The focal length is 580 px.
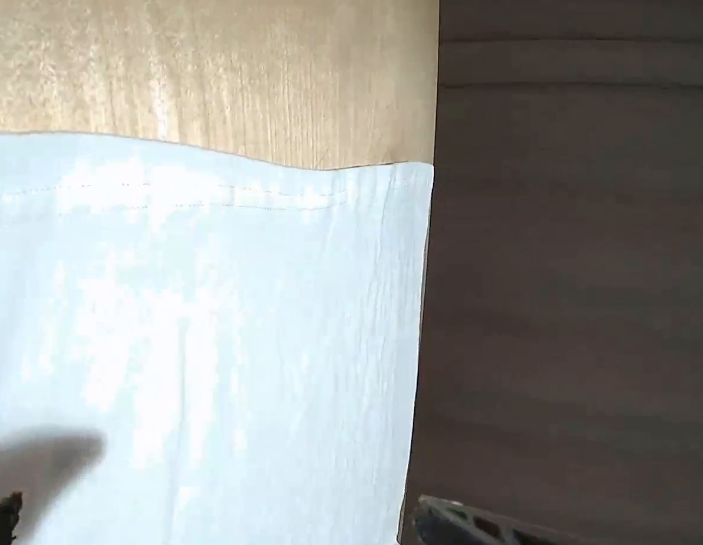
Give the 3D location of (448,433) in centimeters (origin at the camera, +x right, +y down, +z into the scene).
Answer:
(20.6, 32.3, 118.3)

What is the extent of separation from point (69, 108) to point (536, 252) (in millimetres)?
1037

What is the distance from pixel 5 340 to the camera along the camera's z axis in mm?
119

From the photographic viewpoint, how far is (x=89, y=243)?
5.74 inches

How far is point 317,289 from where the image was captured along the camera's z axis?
0.315 metres

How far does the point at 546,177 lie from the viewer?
3.528ft

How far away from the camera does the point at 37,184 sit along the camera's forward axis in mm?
128

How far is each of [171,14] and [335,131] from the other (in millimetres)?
158

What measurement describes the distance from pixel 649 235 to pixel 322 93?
902 millimetres

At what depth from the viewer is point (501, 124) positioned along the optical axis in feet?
3.562

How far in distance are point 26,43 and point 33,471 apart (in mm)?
105

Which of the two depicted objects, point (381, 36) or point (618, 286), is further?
point (618, 286)

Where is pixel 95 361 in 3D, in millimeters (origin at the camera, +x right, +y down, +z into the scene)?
(-71, 24, 150)

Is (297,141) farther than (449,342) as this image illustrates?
No

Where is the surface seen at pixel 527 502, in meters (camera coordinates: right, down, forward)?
(0.363, 0.451, 1.148)

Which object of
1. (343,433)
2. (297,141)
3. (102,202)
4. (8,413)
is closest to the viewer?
(8,413)

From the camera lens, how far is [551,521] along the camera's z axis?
113.9cm

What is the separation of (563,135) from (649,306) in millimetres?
328

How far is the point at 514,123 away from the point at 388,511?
0.763 m

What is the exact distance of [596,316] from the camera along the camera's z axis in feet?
3.524

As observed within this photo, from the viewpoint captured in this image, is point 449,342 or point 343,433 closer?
point 343,433

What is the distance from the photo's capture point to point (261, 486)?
0.264 metres

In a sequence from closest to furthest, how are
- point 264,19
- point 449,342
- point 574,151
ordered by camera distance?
point 264,19
point 574,151
point 449,342
